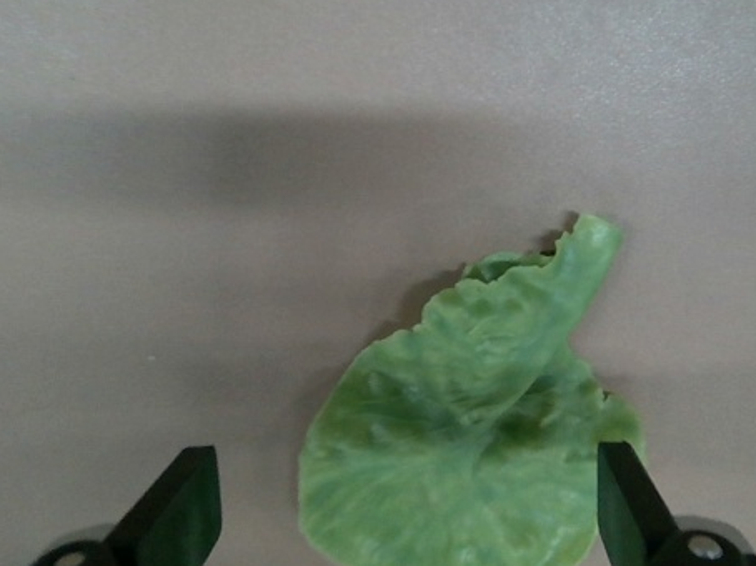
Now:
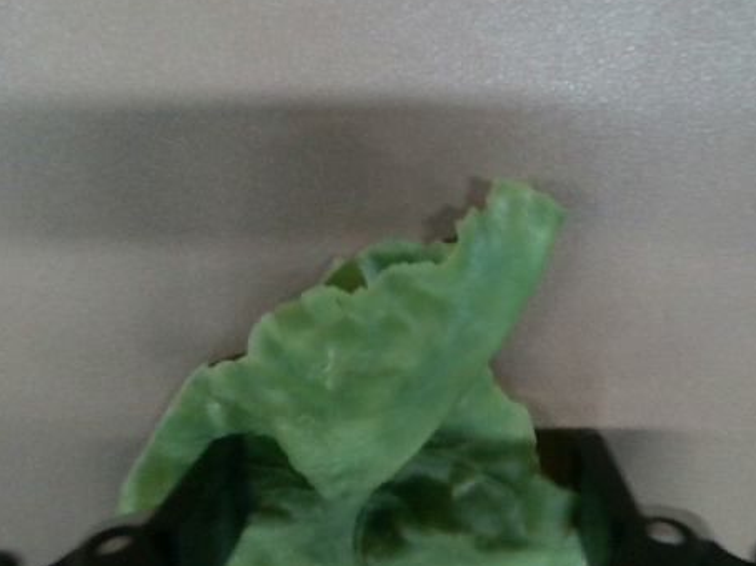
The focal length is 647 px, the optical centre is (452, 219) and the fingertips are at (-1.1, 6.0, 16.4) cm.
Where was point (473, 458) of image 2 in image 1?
[557, 400]
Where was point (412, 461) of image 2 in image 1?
[518, 405]
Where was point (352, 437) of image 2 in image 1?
[482, 380]
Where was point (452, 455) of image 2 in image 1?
[541, 397]
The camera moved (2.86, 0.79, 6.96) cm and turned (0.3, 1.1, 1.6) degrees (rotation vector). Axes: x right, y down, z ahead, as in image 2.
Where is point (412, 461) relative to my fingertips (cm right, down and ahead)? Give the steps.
In image 1: (518, 405)
Lens distortion: small
Corrected for the turn = (518, 405) rotated by (-0.3, -1.1, -1.6) degrees = (511, 407)
Parallax in x = 511 − 412 = 99 px
Pixels from centre = 511 − 452 = 59 px
Depth = (focal length × move right − pixels from centre × move ahead) / parallax = (647 × 2.86 − 59 × 6.96) / 99 = (1850.42 − 410.64) / 99 = 1439.78 / 99 = 14.5 cm
Right of the camera = (x − centre x) × depth / focal length = (412 − 452) × 14.5 / 647 = -0.9 cm
Down from the camera = (y − centre y) × depth / focal length = (461 − 219) × 14.5 / 647 = 5.4 cm
Offset = (right, down, depth) − fingertips = (-0.9, 5.4, 14.5) − (-1.1, 6.0, 16.4) = (0.2, -0.6, -1.9) cm
Between the fingers? yes
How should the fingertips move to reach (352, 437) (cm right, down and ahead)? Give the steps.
In image 1: (482, 380)
Lens distortion: small
Corrected for the turn = (482, 380) rotated by (-0.3, -1.1, -1.6) degrees = (474, 383)
Parallax in x = 474 − 352 = 122 px
Pixels from centre = 474 − 452 = 22 px
Depth = (focal length × move right − pixels from centre × move ahead) / parallax = (647 × 2.86 − 22 × 6.96) / 122 = (1850.42 − 153.12) / 122 = 1697.3 / 122 = 13.9 cm
Right of the camera = (x − centre x) × depth / focal length = (352 − 452) × 13.9 / 647 = -2.1 cm
Down from the camera = (y − centre y) × depth / focal length = (437 − 219) × 13.9 / 647 = 4.7 cm
Offset = (right, down, depth) − fingertips = (-2.1, 4.7, 13.9) − (-1.1, 6.0, 16.4) = (-1.0, -1.3, -2.5) cm
Between the fingers? maybe
